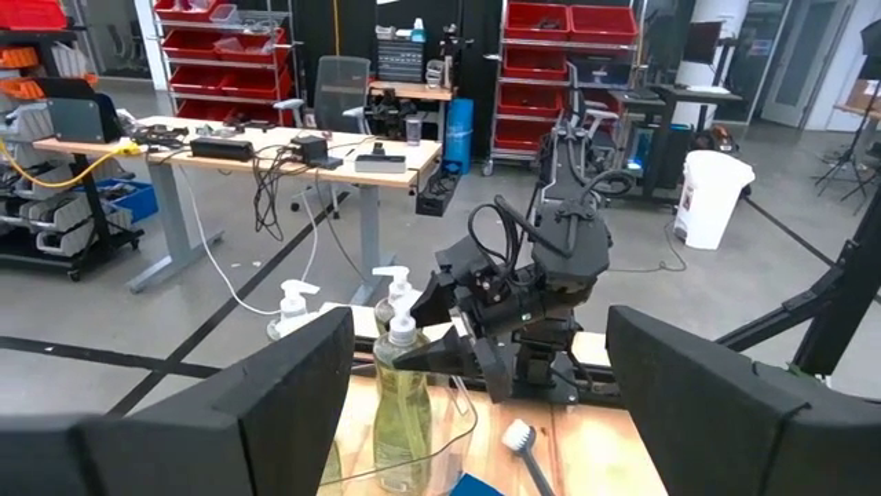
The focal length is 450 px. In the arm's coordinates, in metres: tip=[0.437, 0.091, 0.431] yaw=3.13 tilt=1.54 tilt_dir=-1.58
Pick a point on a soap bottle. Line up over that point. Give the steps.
Soap bottle: at (402, 422)
Spot straight below the gripper: below the picture
Offset right in the picture ≈ -0.045 m
Offset up in the picture ≈ 0.286 m
Picture right, in the arm's axes = (cos(yaw), sin(yaw)) = (cos(3.13), sin(3.13)) = (-1.000, 0.012)
Picture up, in the arm's axes = (-sin(yaw), cos(yaw)) = (-0.012, -1.000)
Move = offset right · picture right + offset up · picture up = -0.045 · (-1.000, 0.012) + 0.286 · (-0.012, -1.000) = (0.042, -0.287) m
New position = tip + move = (0.437, 0.091) + (0.042, -0.287) = (0.479, -0.196) m
Length of the move = √(0.042² + (-0.287)²) = 0.290 m
Lined up before moving (within 0.02 m)? 0.290 ≥ 0.02, so no
